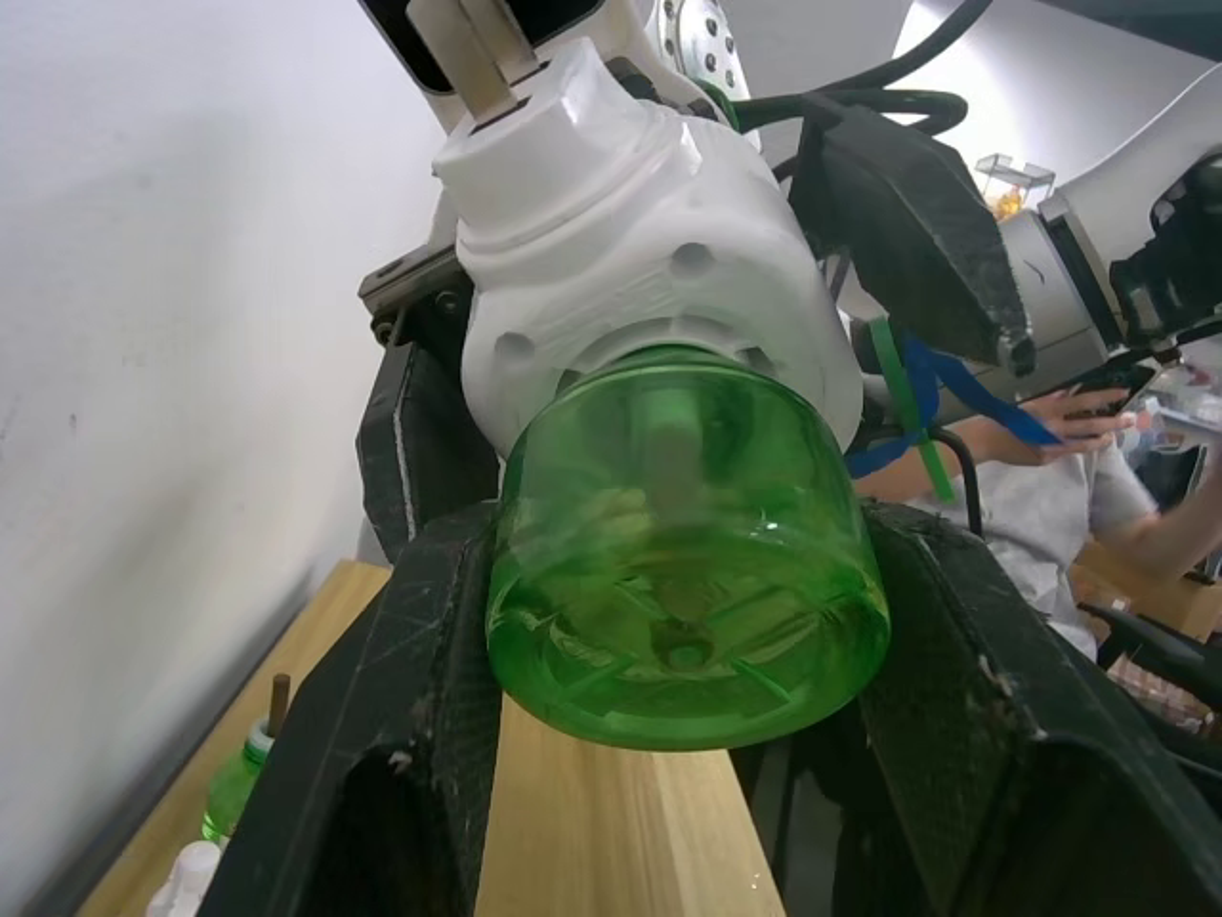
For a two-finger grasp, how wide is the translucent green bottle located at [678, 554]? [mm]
42 mm
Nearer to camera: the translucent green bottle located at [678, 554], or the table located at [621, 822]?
The translucent green bottle
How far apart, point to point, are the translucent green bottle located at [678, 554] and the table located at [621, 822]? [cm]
33.5 cm
